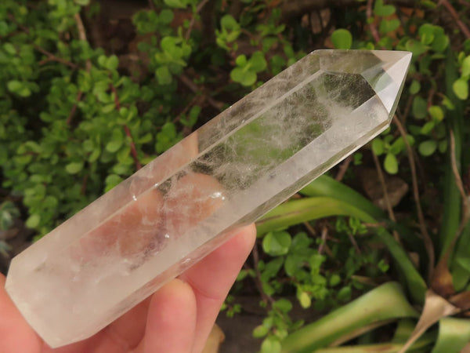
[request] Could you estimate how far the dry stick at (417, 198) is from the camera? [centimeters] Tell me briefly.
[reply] The dry stick at (417, 198) lies at roughly 40.6 centimetres from the camera.
